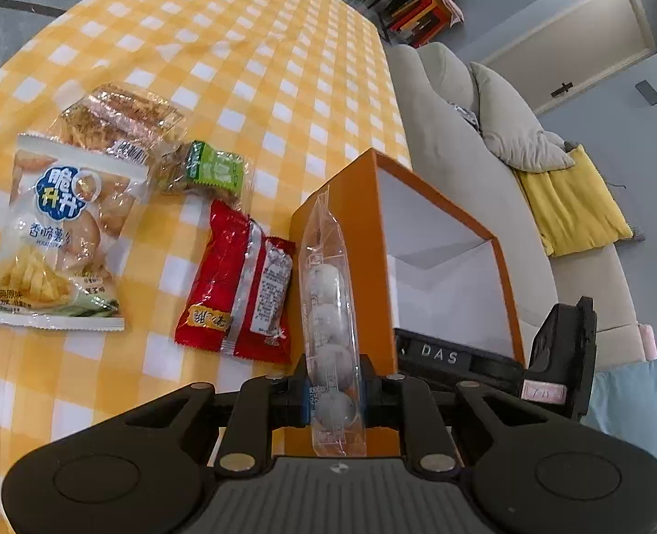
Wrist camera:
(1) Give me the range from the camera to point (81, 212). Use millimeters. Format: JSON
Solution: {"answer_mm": 166}
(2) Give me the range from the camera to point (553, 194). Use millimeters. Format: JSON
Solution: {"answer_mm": 990}
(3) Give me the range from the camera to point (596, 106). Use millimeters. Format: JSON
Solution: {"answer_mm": 1259}
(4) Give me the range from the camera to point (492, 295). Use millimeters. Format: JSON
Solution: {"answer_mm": 347}
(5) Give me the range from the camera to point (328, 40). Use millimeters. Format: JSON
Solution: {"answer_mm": 561}
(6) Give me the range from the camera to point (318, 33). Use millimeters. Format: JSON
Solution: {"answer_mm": 549}
